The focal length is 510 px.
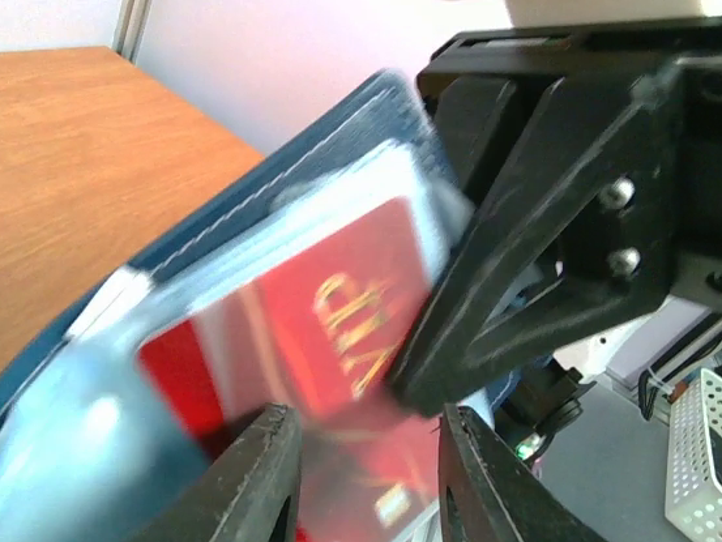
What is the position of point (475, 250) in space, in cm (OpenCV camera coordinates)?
(2.4, -0.4, 10.6)

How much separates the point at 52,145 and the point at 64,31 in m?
0.273

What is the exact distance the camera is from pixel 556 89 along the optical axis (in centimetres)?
11.2

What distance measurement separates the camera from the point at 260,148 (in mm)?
839

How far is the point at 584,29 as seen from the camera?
4.95 inches

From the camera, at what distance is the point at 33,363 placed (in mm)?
72

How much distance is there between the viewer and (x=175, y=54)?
0.822 meters

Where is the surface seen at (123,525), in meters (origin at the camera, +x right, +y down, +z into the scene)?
(-0.037, 0.040, 0.082)

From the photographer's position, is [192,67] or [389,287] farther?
[192,67]

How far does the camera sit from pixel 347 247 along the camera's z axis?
9.3cm

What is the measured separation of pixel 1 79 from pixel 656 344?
38.25 inches

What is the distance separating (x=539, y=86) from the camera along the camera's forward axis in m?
0.120

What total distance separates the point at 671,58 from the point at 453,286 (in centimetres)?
6.8

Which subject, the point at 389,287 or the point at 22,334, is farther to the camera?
the point at 22,334

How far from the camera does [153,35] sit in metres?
0.822

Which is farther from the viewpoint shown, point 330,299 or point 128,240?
point 128,240

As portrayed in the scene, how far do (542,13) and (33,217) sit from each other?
51.4 cm
